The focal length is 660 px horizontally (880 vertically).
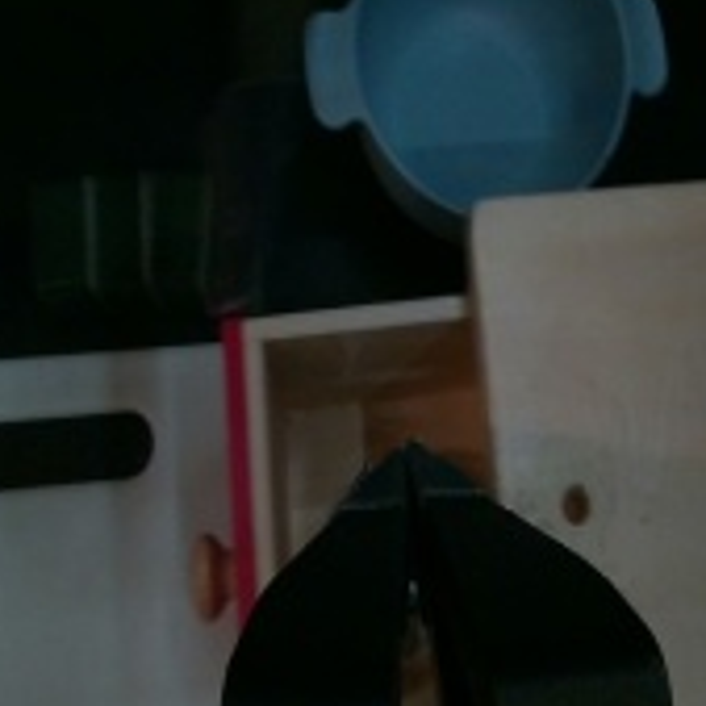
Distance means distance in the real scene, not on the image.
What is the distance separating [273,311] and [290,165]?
0.179 feet

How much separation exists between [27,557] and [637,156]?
1.024 ft

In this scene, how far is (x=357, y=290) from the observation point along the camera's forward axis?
0.301 m

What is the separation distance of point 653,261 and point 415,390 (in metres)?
0.106

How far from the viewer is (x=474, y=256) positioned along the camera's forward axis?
199 millimetres

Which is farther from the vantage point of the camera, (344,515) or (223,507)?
(223,507)

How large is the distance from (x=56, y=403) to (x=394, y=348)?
155 mm

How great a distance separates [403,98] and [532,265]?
0.470 ft

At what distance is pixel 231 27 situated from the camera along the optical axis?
12.84 inches

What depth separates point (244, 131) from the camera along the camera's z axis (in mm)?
315

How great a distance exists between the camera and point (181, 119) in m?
0.314

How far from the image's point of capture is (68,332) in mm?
290

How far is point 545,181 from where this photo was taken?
302 mm

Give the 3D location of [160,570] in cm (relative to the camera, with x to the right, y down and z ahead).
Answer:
(-8.0, 6.8, 27.0)

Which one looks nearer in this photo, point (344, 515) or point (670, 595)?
point (344, 515)

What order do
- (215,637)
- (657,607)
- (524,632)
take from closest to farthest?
(524,632) → (657,607) → (215,637)

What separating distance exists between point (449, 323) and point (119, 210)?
0.140 metres

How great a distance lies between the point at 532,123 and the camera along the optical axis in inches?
12.54

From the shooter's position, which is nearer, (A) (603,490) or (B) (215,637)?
(A) (603,490)

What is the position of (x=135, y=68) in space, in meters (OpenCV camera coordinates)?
(-0.103, -0.101, 0.319)

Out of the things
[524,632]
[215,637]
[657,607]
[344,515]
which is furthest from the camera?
[215,637]

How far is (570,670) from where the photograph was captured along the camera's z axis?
7.0cm

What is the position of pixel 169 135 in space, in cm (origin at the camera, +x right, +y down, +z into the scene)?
(-8.6, -7.6, 31.2)
